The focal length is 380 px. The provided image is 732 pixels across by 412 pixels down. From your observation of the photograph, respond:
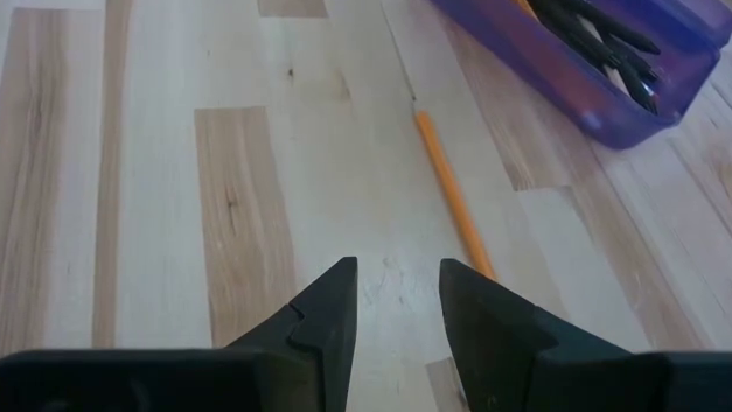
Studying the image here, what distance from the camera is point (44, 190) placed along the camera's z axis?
169 mm

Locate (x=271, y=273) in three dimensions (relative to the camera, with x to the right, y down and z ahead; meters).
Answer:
(-0.044, 0.031, 0.176)

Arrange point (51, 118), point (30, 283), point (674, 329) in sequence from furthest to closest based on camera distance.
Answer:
point (674, 329), point (51, 118), point (30, 283)

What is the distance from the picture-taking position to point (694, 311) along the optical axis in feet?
0.736

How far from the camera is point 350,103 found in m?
0.233

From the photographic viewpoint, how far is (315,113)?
223 millimetres

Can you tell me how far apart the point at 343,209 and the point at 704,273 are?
9.19 inches

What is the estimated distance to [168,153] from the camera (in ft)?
0.625

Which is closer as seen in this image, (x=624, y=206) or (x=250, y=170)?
(x=250, y=170)

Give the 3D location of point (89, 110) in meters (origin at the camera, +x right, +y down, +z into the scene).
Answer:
(-0.141, -0.049, 0.191)

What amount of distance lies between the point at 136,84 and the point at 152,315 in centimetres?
12.6

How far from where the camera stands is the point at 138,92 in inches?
7.93

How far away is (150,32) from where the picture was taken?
221mm

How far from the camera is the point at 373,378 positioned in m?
0.167

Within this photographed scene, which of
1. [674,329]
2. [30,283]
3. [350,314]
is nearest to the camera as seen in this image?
[350,314]

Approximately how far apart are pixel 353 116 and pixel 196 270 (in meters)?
0.122

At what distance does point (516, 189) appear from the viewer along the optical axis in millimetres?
233

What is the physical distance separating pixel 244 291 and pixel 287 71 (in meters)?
0.136

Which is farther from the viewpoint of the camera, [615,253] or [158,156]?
[615,253]

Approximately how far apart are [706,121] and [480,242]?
0.855ft

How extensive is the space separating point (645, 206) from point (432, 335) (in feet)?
0.598

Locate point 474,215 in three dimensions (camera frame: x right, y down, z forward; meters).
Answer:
(0.062, 0.005, 0.217)

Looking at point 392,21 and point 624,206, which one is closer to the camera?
point 624,206
